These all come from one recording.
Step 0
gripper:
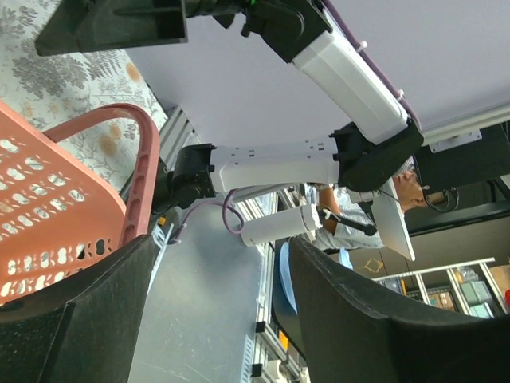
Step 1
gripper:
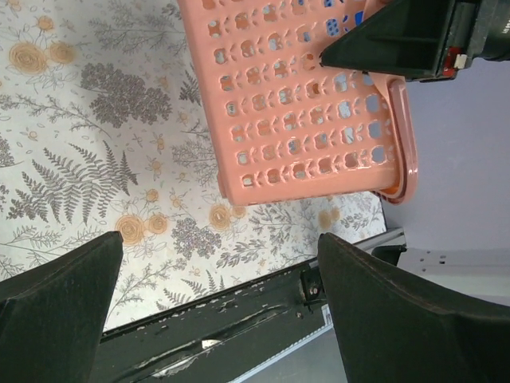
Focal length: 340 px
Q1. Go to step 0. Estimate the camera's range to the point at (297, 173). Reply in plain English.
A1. That's 20.9 inches.

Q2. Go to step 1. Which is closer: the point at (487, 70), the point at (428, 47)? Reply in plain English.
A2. It's the point at (428, 47).

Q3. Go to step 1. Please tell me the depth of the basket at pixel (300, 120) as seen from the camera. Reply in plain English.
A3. Estimated at 11.7 inches.

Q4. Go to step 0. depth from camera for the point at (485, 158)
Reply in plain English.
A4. Estimated at 35.6 inches.

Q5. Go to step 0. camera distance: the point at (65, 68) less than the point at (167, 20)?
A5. No

